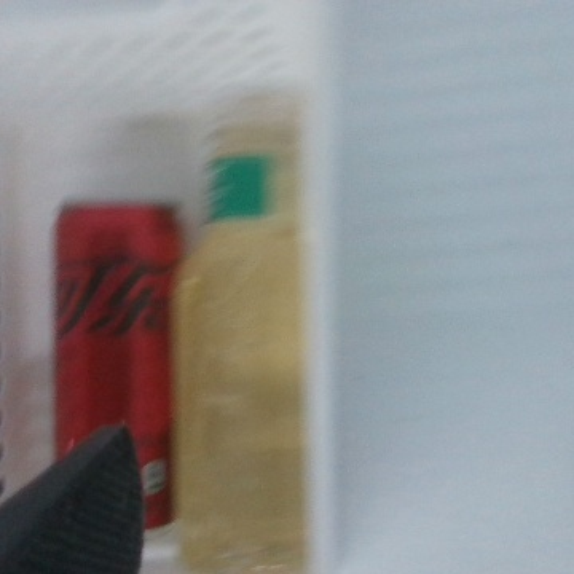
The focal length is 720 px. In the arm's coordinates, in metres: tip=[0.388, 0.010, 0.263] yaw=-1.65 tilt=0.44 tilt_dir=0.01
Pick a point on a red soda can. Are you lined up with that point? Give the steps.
Red soda can: pixel (120, 375)
Where the gripper would land: (378, 383)
Gap right in the picture: about -0.107 m
Gap up in the picture: about 0.010 m
Picture right, in the arm's axes = (cos(yaw), sin(yaw)) = (cos(-1.65), sin(-1.65)) = (-0.079, -0.997)
Picture up, in the arm's axes = (-sin(yaw), cos(yaw)) = (0.997, -0.079)
Move = gap right * picture right + gap up * picture up = -0.107 * (-0.079, -0.997) + 0.010 * (0.997, -0.079) = (0.018, 0.106) m
New position = tip + move = (0.388, 0.010) + (0.018, 0.106) = (0.406, 0.116) m
Distance to move = sqrt(0.018^2 + 0.106^2) = 0.108 m
Lined up (within 0.02 m)? 0.108 >= 0.02, so no
